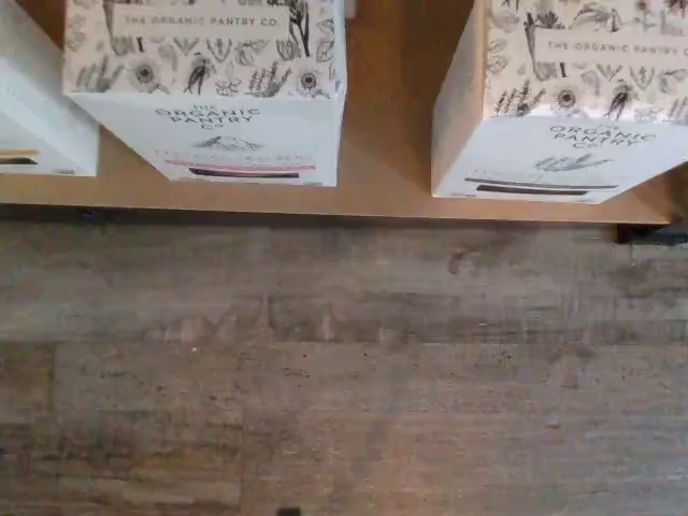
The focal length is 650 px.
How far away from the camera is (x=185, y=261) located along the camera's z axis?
1.730ft

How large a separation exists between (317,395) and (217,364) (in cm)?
8.3

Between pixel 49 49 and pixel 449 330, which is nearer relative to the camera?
pixel 49 49

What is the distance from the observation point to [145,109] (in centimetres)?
29.9

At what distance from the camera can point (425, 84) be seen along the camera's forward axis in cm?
47.4

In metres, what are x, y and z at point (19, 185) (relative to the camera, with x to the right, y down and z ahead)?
(-0.233, -0.059, 0.457)

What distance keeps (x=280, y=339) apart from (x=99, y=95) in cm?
27.7

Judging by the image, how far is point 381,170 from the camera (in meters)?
0.468

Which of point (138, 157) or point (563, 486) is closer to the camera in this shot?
point (138, 157)

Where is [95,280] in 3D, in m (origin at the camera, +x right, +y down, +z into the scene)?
(-0.207, 0.008, 0.523)

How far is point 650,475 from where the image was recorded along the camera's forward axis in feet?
1.708

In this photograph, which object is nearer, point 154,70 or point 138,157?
point 154,70

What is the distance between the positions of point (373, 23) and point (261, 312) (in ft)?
0.779

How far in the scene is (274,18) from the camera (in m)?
0.282

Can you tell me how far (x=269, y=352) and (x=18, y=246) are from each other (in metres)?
0.218

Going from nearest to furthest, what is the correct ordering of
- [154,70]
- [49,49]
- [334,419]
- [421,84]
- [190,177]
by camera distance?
[154,70] → [49,49] → [190,177] → [421,84] → [334,419]

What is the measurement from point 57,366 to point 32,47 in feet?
0.853

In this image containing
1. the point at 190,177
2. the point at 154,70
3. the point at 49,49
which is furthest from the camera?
the point at 190,177

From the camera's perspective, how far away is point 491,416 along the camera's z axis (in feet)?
1.708

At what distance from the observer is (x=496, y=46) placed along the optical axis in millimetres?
283

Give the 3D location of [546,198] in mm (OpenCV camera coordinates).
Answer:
(132, -49, 445)

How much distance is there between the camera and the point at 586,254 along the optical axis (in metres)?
0.539

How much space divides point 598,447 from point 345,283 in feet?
0.790
